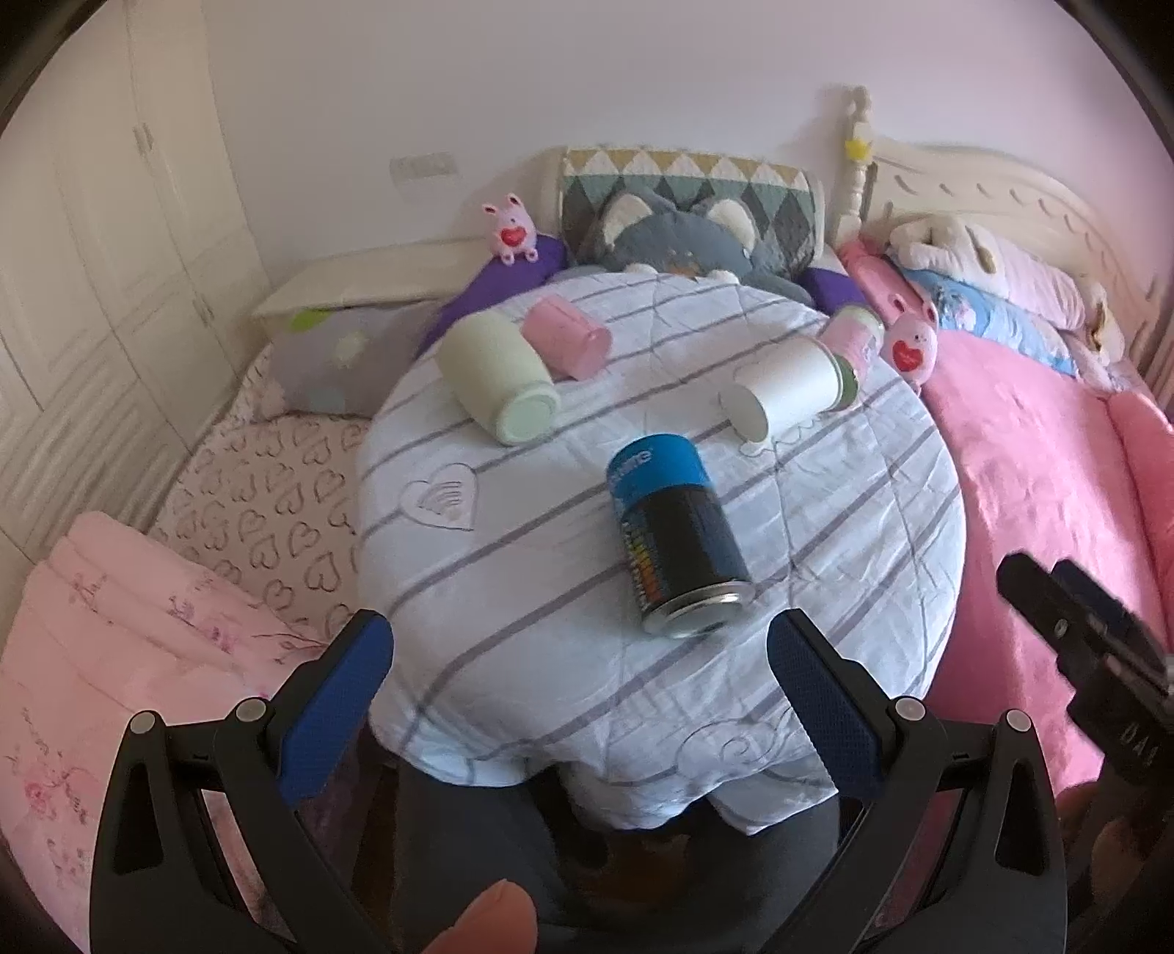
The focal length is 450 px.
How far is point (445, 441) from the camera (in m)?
0.365
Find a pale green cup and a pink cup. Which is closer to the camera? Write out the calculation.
Pale green cup: at (500, 382), depth ~ 32.5 cm
Pink cup: at (567, 336), depth ~ 37.8 cm
Depths: 32.5 < 37.8
Closer: pale green cup
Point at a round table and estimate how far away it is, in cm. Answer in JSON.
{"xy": [514, 558], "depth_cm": 29.1}
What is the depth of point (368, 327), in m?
1.039
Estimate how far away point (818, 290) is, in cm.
83.7
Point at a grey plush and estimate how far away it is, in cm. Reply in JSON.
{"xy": [683, 243], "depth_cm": 88.6}
